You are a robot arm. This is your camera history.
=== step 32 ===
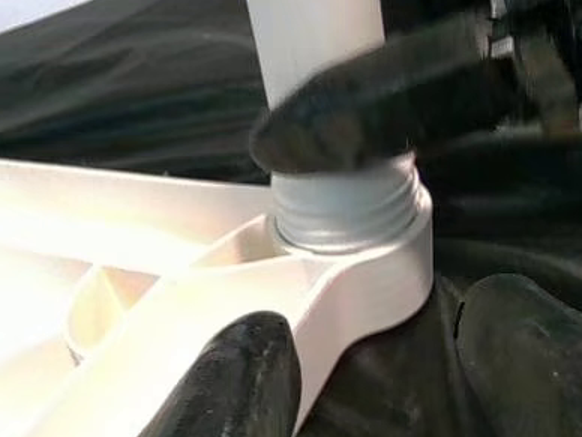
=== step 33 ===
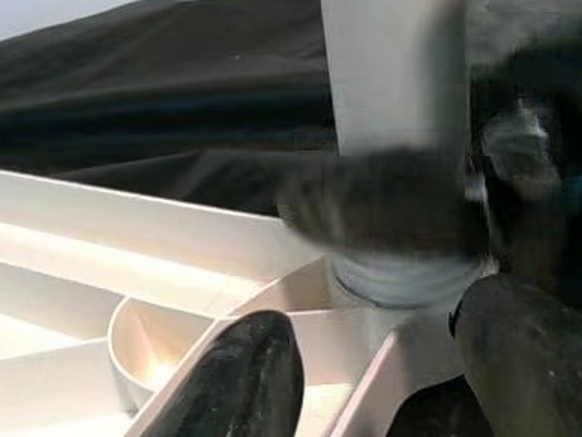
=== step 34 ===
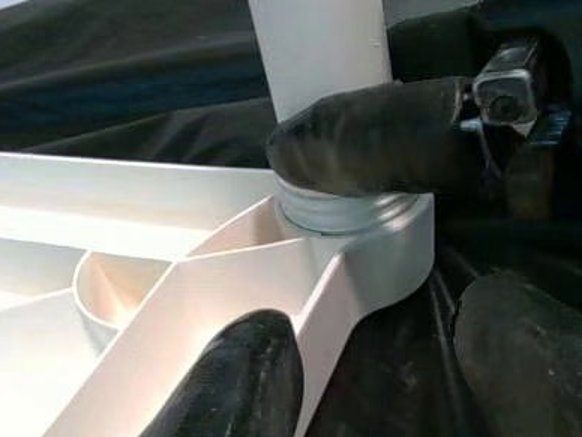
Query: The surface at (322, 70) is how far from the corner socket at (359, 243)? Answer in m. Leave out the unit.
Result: 0.047
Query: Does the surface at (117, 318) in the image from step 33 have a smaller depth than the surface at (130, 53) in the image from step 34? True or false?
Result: True.
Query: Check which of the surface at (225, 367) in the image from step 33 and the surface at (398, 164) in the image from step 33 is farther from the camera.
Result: surface at (398, 164) in the image from step 33
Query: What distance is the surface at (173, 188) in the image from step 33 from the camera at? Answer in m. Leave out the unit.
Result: 0.283
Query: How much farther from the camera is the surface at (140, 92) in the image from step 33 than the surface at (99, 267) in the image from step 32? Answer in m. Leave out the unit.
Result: 0.169
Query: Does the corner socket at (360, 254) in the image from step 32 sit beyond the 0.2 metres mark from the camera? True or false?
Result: False.
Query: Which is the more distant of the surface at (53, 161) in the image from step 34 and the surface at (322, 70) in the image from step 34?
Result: surface at (53, 161) in the image from step 34
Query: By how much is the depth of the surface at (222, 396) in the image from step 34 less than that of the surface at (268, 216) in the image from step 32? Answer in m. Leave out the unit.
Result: 0.122
